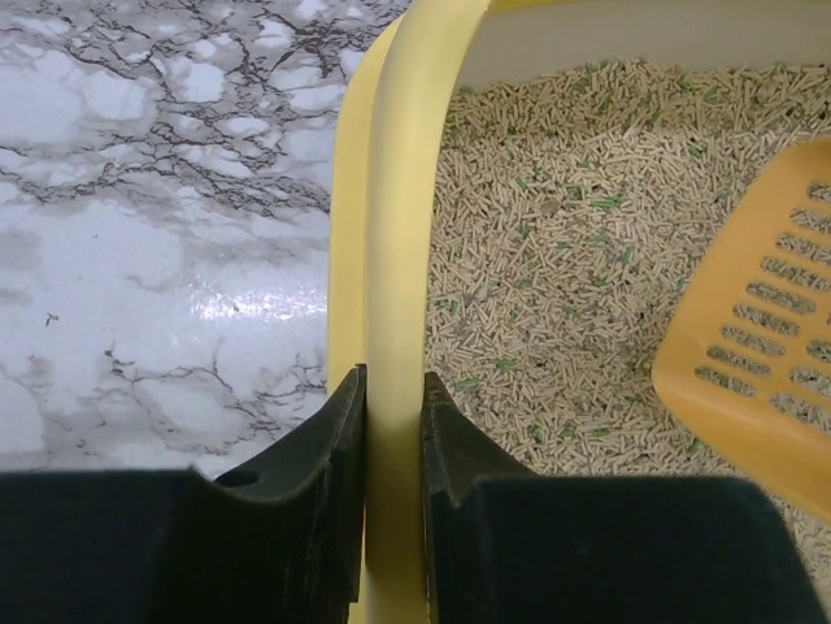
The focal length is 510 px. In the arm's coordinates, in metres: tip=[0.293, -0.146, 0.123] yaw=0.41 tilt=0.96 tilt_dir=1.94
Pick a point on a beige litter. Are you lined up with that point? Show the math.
Beige litter: at (590, 182)
Where the gripper would land if it went straight down: (397, 382)
Error right in the picture ≈ 0.092 m
Error up in the picture ≈ 0.090 m
Picture right, in the arm's axes = (cos(yaw), sin(yaw)) = (cos(0.41), sin(0.41)) = (0.917, 0.399)
Picture up, in the arm's axes = (-sin(yaw), cos(yaw)) = (-0.399, 0.917)
Move = error right * picture right + error up * picture up = 0.092 * (0.917, 0.399) + 0.090 * (-0.399, 0.917) = (0.048, 0.119) m
Target = tip + move = (0.293, -0.146) + (0.048, 0.119) = (0.341, -0.027) m
Length of the move = sqrt(0.048^2 + 0.119^2) = 0.128 m
Lined up (within 0.02 m)? 0.128 >= 0.02, so no
